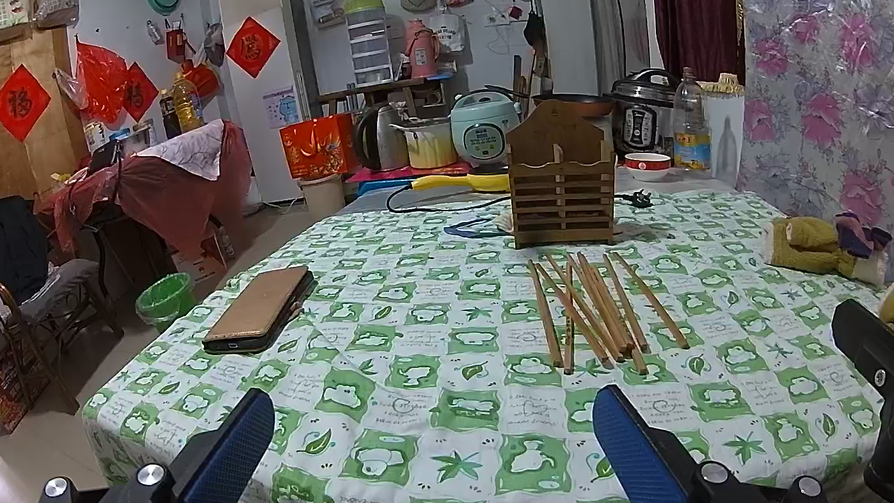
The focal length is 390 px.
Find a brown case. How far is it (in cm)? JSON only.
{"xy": [254, 319], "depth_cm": 38.4}
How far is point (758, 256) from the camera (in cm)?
40.5
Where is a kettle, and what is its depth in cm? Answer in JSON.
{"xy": [378, 143], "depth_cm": 122.3}
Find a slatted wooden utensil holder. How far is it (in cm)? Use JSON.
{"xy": [563, 195], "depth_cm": 49.5}
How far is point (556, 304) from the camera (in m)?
0.382
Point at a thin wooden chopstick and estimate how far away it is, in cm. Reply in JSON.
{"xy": [663, 313], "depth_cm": 33.3}
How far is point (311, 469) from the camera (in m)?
0.221
